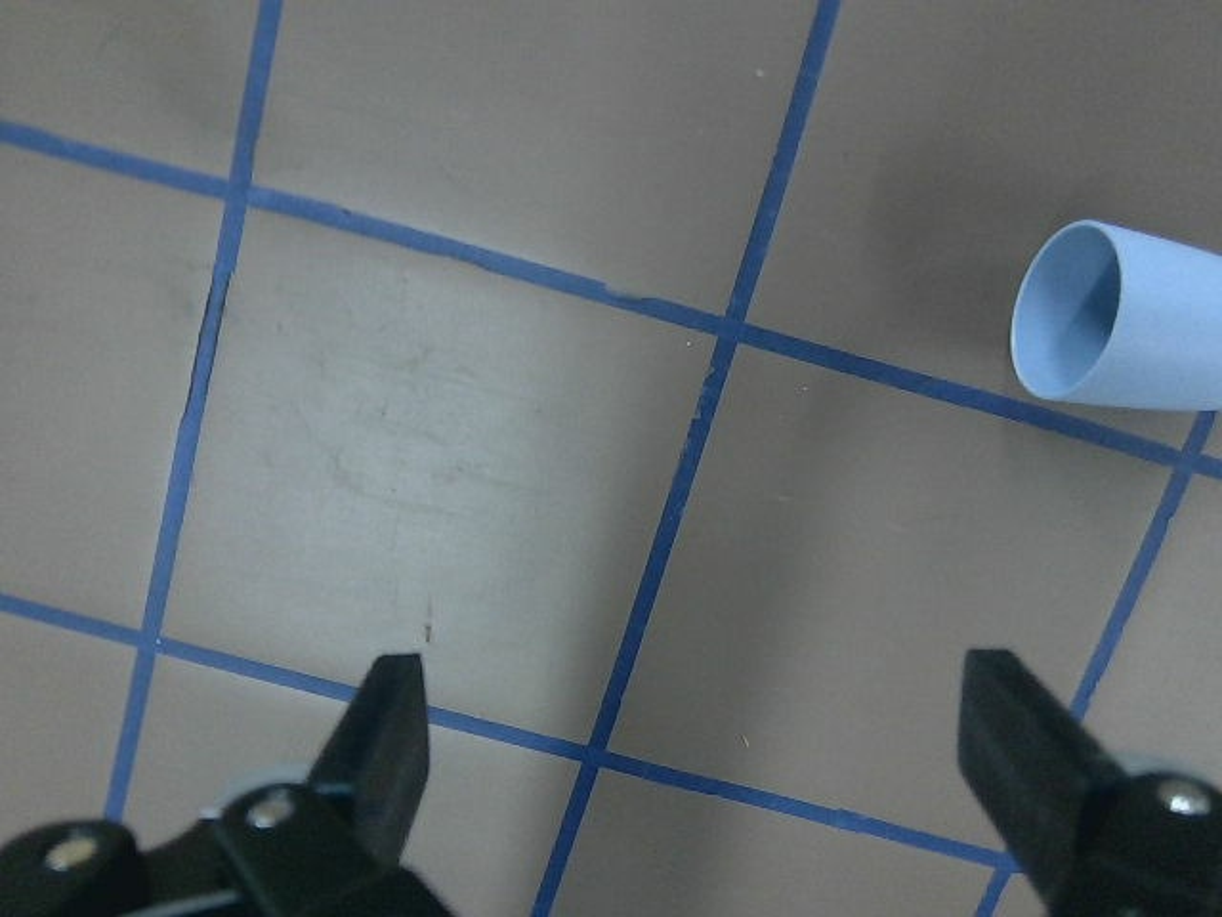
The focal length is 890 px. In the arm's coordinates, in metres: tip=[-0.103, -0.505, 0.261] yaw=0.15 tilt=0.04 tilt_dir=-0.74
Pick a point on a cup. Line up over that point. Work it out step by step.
Cup: at (1104, 287)
Spot straight below the gripper: (646, 396)
Offset right in the picture ≈ 0.213 m
Offset up in the picture ≈ 0.049 m
Picture right, in the arm's axes = (cos(yaw), sin(yaw)) = (cos(0.15), sin(0.15)) = (0.989, 0.149)
Picture up, in the arm's axes = (-sin(yaw), cos(yaw)) = (-0.149, 0.989)
Move = offset right * picture right + offset up * picture up = 0.213 * (0.989, 0.149) + 0.049 * (-0.149, 0.989) = (0.203, 0.080) m
New position = tip + move = (-0.103, -0.505) + (0.203, 0.080) = (0.100, -0.425) m
Distance to move = sqrt(0.203^2 + 0.080^2) = 0.218 m
Lined up to begin with (within 0.02 m)? 0.218 >= 0.02, so no
